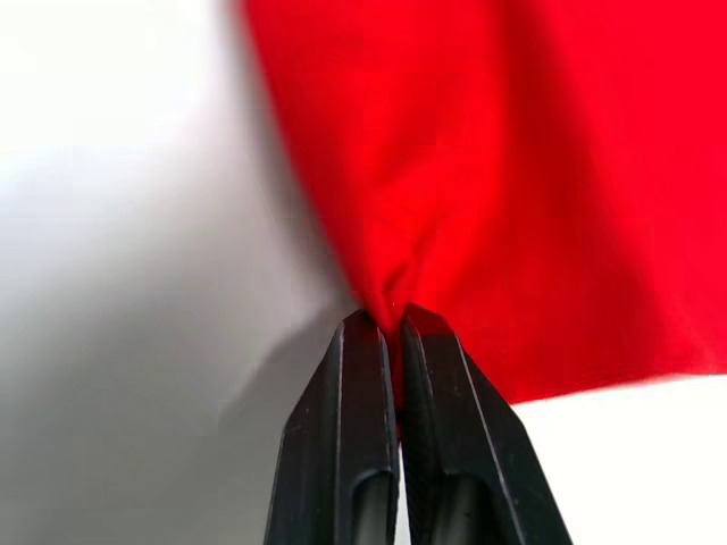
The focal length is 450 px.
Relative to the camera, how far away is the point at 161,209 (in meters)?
0.097

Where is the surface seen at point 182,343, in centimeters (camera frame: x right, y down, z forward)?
(-3.7, 1.5, 9.1)

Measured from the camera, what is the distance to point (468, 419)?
0.063 meters

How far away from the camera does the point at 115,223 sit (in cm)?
9.4

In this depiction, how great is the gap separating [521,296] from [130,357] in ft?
0.275

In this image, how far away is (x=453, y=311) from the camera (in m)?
0.097

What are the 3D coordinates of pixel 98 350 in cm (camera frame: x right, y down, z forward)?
(-5.3, 1.6, 8.7)

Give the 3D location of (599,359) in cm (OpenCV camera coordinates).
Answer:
(5.2, 2.0, 9.8)

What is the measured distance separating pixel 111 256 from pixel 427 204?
0.068m

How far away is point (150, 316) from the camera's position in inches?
3.58

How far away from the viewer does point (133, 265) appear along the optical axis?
93 mm

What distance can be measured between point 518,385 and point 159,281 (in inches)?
3.14

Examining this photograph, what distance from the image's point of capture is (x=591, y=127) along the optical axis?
0.113 metres

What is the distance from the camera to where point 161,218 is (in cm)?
9.6

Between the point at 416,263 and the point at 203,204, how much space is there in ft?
0.160

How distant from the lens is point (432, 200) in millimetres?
100

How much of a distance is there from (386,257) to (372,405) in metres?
0.037

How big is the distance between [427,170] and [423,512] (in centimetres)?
6.9
